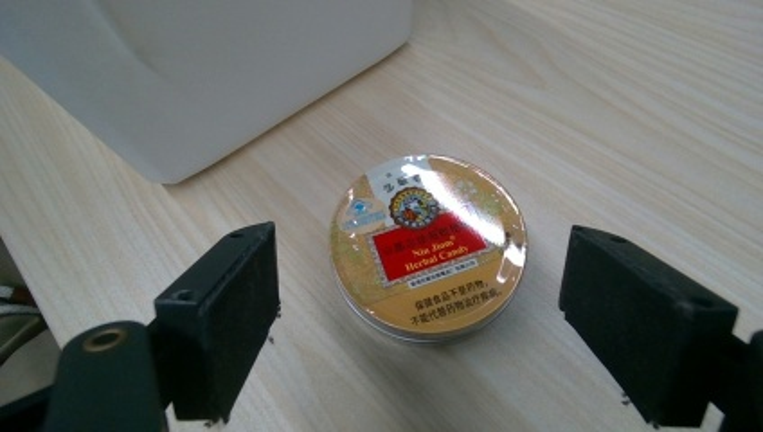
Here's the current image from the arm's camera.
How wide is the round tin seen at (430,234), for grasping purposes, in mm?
68 mm
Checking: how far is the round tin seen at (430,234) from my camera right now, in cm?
13.9 cm
